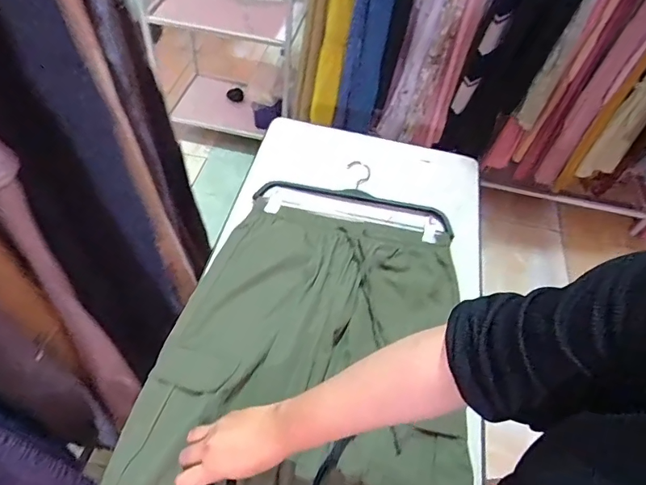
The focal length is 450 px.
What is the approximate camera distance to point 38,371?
0.534 m

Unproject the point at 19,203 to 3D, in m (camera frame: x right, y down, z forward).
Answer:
(-0.301, -0.039, 0.446)

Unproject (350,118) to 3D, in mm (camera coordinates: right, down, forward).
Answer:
(106, -470, 1704)

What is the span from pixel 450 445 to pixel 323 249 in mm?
340

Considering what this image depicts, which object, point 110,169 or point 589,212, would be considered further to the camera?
point 589,212

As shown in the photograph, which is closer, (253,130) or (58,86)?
(58,86)

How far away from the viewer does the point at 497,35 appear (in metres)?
1.493

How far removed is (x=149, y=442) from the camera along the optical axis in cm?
55.8

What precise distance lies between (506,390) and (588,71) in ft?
5.213

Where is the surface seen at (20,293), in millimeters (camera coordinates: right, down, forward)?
(-338, 56, 503)

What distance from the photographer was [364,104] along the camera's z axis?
1.613 meters

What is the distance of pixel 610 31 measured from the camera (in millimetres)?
1504

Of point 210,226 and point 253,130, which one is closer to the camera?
point 253,130

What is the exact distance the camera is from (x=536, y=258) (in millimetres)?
1832

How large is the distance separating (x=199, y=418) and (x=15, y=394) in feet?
0.730

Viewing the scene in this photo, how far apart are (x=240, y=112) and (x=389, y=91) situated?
0.650m

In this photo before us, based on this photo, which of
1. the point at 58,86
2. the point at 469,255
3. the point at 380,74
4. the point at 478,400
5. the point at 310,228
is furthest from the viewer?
the point at 380,74

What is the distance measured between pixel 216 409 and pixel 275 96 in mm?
1387

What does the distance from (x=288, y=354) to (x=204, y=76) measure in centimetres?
171.5

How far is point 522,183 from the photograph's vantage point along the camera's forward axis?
1832 millimetres

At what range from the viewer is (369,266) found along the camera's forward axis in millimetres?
732

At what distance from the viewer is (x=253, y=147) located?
1.865 metres

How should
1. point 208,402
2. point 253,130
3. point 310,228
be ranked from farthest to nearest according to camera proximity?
point 253,130 → point 310,228 → point 208,402
